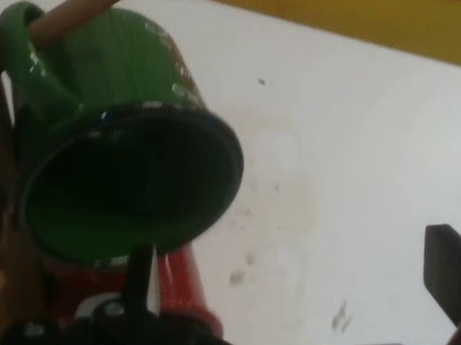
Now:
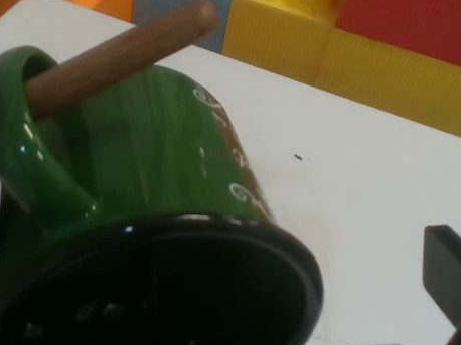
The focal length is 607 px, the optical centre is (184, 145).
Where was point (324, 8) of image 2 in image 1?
out of view
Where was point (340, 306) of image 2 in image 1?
[299, 201]
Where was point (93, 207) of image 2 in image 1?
[80, 105]
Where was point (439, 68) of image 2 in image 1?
out of view
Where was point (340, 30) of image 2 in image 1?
out of view
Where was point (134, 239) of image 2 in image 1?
[110, 126]
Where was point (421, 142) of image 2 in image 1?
[370, 59]
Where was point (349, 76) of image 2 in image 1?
[315, 5]
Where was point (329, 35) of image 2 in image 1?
out of view
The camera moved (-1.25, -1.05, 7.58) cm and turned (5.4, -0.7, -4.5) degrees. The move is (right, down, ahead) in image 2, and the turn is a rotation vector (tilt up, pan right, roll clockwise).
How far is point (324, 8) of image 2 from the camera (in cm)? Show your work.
Same point in image 1: out of view, so can't triangulate
Depth by eye ≈ 86.8 cm
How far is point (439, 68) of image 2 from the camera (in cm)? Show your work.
Same point in image 1: out of view, so can't triangulate
Depth by eye ≈ 83.4 cm
